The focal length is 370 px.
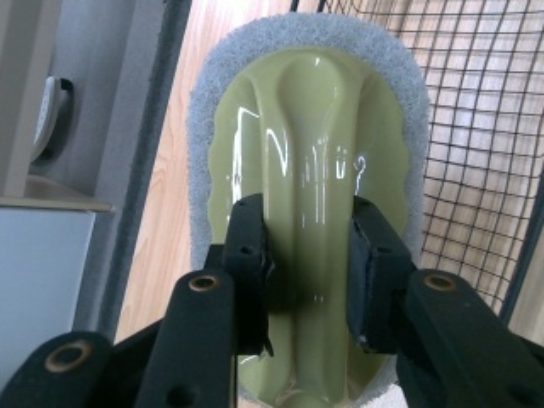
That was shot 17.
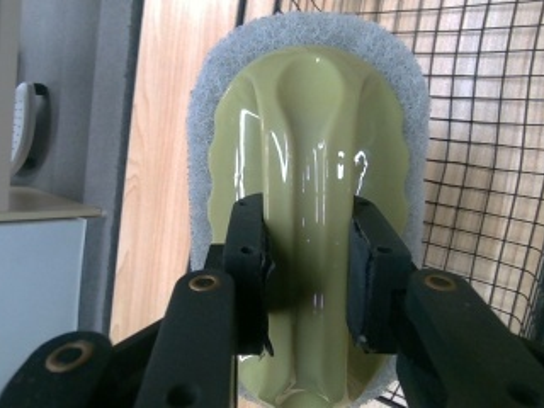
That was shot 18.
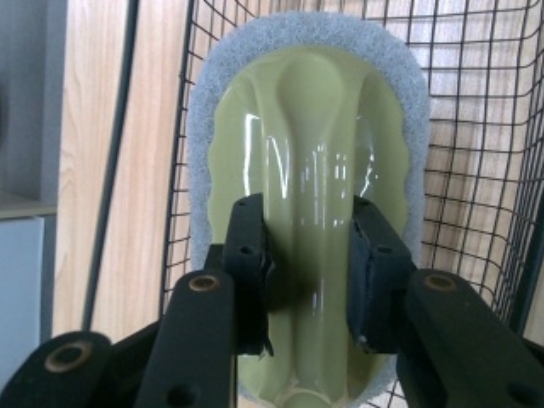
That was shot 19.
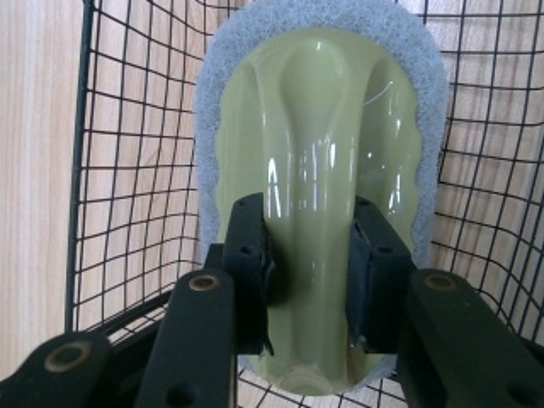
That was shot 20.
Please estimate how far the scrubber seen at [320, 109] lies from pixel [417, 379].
6.0 centimeters
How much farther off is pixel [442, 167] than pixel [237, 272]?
7.8 centimeters
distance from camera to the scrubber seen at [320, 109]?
8.7 centimeters
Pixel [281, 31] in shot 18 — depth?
11.0 centimeters
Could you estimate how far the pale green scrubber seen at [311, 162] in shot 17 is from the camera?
8.8 centimeters
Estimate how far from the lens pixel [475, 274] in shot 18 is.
22.0 centimeters
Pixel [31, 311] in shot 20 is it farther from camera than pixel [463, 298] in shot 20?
yes
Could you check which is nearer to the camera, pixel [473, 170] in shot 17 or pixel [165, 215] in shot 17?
pixel [473, 170] in shot 17
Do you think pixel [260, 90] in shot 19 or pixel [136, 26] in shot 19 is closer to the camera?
pixel [260, 90] in shot 19
